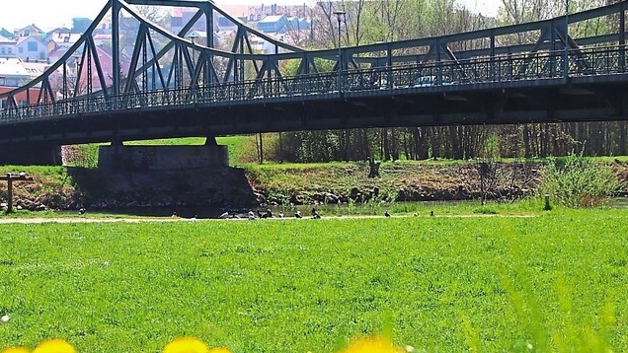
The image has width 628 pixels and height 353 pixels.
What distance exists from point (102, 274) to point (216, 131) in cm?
4004

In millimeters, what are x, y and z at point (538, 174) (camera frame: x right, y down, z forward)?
(11943, -128, 53961)

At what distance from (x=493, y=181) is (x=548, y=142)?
14.0 m

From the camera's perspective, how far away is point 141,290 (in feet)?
42.2

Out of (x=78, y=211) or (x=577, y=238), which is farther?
(x=78, y=211)

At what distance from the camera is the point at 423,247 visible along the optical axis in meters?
16.4

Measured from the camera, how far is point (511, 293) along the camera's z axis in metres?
3.74

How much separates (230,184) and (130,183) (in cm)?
547

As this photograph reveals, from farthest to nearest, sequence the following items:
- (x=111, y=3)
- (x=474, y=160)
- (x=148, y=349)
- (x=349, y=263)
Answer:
1. (x=111, y=3)
2. (x=474, y=160)
3. (x=349, y=263)
4. (x=148, y=349)

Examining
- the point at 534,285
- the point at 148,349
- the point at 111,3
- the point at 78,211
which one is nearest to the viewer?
the point at 148,349

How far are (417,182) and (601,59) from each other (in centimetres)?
1961

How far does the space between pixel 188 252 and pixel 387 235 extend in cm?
421

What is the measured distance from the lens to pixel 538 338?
3.61 meters

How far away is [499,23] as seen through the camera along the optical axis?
73090 mm

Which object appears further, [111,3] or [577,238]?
[111,3]

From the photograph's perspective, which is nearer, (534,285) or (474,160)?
(534,285)

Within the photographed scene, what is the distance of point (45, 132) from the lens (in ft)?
213

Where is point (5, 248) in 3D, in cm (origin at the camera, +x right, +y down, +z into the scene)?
(-544, 128, 1768)

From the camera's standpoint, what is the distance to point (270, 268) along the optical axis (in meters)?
14.4

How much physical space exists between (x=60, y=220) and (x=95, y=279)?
51.7ft

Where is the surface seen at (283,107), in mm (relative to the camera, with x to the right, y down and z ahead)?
(-1463, -3330, 49079)

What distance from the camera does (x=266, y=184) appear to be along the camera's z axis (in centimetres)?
5568

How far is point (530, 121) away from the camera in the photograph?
38703mm
